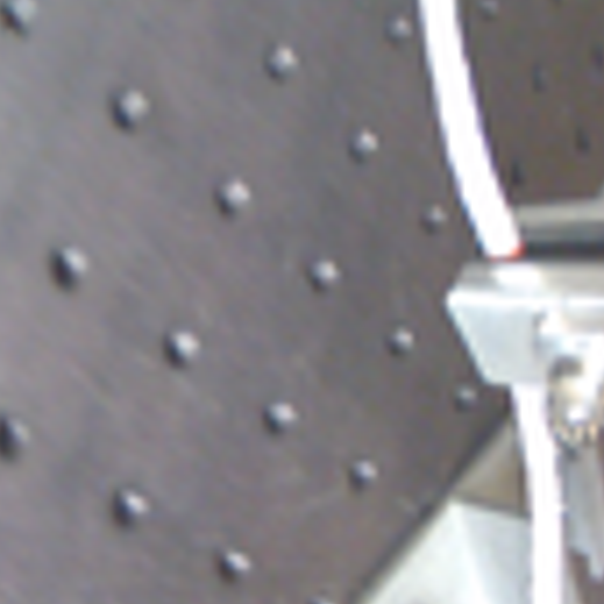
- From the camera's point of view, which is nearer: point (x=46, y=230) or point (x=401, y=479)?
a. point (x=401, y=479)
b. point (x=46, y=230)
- b. point (x=46, y=230)
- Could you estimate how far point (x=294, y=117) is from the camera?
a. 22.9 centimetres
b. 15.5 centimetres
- b. 15.5 centimetres
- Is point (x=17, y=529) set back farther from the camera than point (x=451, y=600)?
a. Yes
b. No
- b. No
